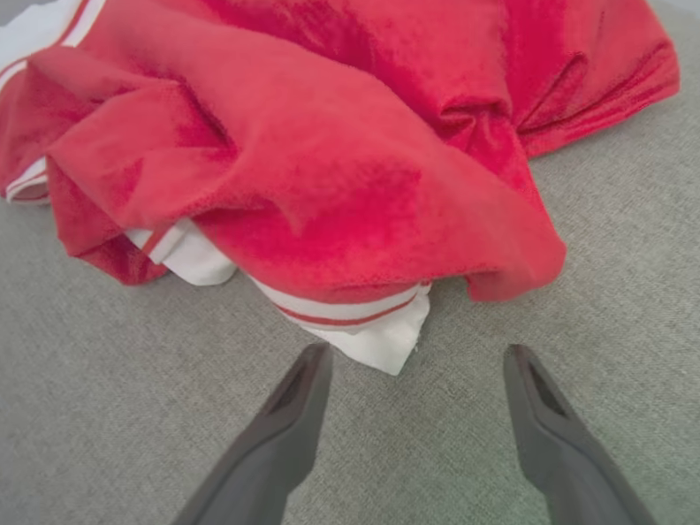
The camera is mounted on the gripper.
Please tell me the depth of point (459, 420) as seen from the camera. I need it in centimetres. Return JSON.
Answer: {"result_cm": 13.7}
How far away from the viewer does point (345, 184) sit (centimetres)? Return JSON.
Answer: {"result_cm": 9.8}
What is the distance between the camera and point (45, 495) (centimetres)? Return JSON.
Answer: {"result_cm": 17.0}
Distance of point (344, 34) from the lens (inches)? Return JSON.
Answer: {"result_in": 6.4}
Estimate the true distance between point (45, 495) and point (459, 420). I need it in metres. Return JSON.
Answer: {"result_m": 0.159}
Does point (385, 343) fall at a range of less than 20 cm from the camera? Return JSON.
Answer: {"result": true}
